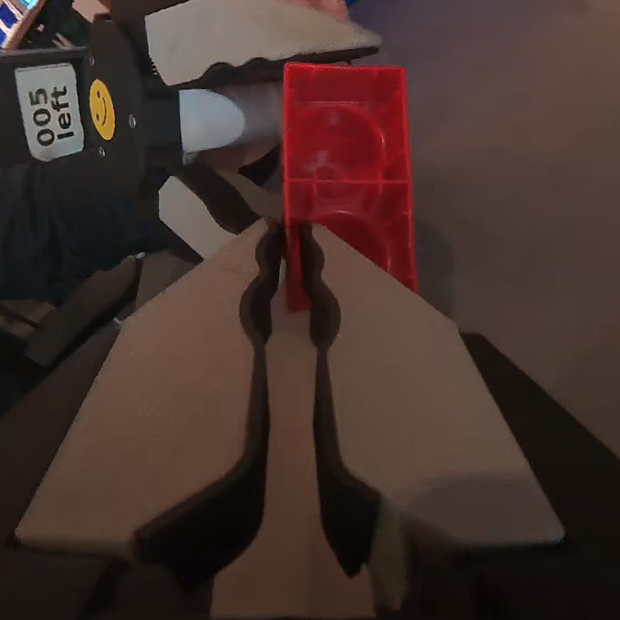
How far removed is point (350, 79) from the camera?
144 mm

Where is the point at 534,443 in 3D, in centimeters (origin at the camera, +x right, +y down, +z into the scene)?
(3.0, 1.7, 7.8)

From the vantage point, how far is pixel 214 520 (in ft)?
0.229

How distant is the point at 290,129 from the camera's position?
143 mm

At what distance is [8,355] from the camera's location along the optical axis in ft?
1.637

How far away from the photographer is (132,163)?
233 millimetres

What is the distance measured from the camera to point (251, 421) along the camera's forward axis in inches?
3.12

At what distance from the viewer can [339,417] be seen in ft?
0.263

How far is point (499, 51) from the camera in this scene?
0.267 meters

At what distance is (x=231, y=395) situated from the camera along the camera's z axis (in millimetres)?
83

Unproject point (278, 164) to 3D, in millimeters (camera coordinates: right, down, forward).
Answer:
(-22, -93, 348)
